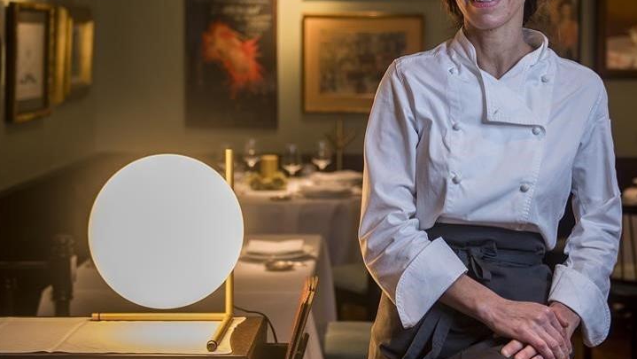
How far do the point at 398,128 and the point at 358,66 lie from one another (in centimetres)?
584

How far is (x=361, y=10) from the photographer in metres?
8.23

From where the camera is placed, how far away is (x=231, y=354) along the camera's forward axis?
2159 millimetres

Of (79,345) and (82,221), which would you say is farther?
(82,221)

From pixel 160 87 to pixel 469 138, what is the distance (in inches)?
242

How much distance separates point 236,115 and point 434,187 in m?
6.03

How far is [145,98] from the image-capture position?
8361 millimetres

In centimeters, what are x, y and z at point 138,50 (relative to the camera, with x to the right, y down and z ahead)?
(-118, -85, 832)

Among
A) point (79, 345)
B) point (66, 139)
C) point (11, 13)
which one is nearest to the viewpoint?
point (79, 345)

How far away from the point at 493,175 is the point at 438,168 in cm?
10

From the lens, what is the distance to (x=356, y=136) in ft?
27.4

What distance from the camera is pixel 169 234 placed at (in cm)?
225

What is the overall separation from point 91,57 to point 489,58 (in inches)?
230

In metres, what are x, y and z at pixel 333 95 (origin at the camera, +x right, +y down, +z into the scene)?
(0.10, -0.55, 8.25)

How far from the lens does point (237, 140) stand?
8.37m

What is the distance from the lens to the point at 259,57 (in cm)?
827

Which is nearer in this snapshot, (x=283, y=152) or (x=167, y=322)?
(x=167, y=322)

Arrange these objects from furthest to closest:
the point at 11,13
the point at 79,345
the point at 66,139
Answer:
1. the point at 66,139
2. the point at 11,13
3. the point at 79,345

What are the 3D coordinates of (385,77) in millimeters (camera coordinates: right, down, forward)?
(131, -198, 2448)

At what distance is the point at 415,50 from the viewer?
829 cm

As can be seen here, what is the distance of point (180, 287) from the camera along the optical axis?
227cm

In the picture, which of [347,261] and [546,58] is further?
[347,261]

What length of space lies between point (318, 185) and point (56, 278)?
11.2 ft
